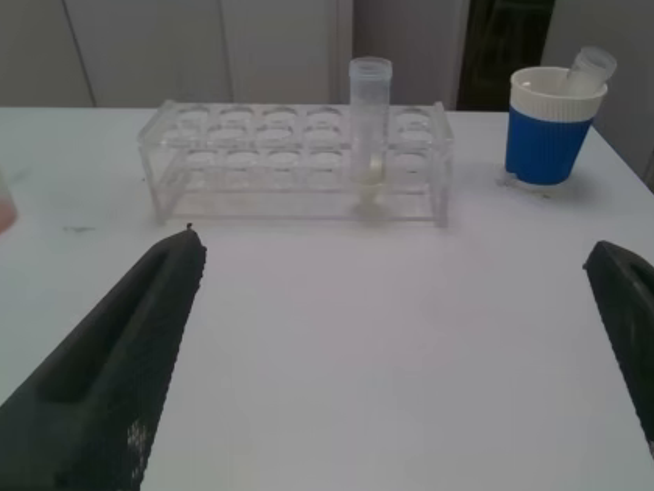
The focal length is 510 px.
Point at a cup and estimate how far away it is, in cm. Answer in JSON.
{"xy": [552, 116], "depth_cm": 40.7}
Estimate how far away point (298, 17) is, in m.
1.072
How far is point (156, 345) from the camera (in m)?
0.097
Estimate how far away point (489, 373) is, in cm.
29.8
